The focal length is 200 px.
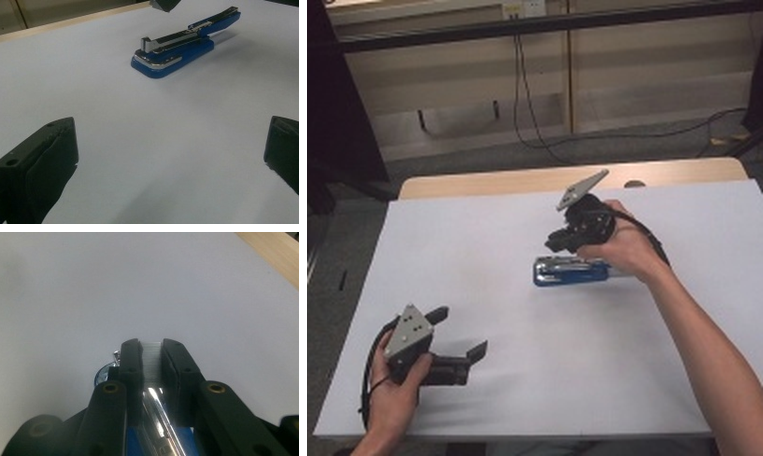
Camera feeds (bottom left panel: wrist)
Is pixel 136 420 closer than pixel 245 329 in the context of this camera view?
Yes

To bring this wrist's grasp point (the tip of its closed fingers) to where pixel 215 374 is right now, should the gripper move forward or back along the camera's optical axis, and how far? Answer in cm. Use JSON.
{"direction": "forward", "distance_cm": 7.5}

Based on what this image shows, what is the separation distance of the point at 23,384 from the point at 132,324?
11.6cm

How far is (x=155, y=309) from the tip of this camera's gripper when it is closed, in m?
0.12

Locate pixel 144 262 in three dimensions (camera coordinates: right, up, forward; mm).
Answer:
(-7, 103, 255)

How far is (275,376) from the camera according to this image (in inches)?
7.48

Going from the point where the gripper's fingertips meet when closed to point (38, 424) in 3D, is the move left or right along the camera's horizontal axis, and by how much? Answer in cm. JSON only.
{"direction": "left", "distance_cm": 3.2}

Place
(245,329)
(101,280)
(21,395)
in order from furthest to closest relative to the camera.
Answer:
1. (101,280)
2. (245,329)
3. (21,395)

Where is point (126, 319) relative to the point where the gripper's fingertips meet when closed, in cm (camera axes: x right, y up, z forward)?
(-2.3, 3.2, 9.9)

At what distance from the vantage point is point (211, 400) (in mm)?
65

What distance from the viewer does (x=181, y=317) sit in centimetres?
21.6

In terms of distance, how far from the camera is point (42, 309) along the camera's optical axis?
0.21 m

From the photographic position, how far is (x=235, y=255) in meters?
0.27

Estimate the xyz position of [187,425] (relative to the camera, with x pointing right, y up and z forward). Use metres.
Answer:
(0.014, -0.030, 0.077)

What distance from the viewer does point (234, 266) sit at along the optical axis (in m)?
0.26

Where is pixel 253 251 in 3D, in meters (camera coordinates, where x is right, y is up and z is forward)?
(0.134, 0.121, 0.273)

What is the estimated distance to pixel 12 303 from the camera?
0.703ft

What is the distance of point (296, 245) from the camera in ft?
1.04

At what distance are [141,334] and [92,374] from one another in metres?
0.06

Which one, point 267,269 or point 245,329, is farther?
point 267,269

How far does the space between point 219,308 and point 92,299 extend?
0.14 m

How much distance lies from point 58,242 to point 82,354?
18.0 centimetres

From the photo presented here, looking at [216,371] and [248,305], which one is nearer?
[216,371]

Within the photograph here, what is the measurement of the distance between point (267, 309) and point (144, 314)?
0.431 ft

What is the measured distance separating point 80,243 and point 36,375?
0.621 ft

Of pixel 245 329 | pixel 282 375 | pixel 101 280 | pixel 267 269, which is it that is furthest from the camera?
pixel 267 269

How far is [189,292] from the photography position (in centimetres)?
23.4
